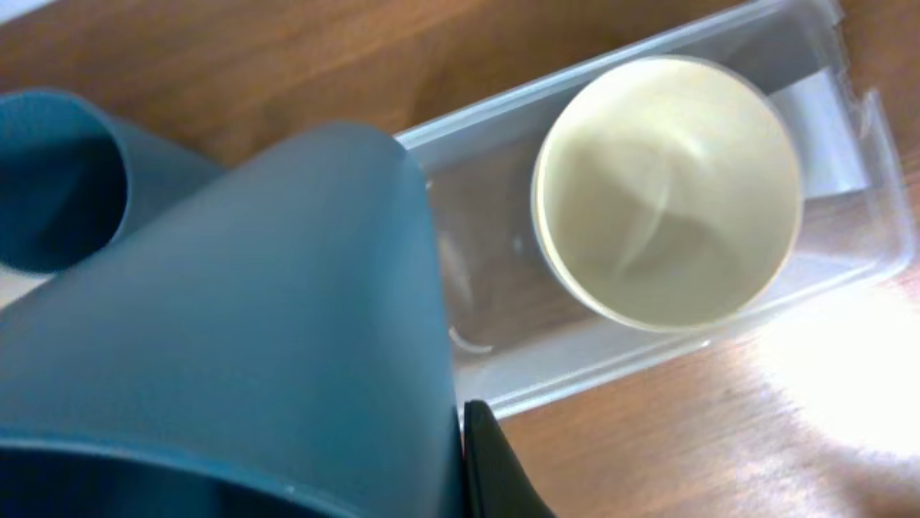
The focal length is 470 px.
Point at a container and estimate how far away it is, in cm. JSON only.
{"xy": [538, 350], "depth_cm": 38.6}
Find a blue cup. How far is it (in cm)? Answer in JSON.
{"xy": [94, 174], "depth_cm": 29.2}
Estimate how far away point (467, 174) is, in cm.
38.4
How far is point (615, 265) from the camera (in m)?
0.35
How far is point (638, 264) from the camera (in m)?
0.35
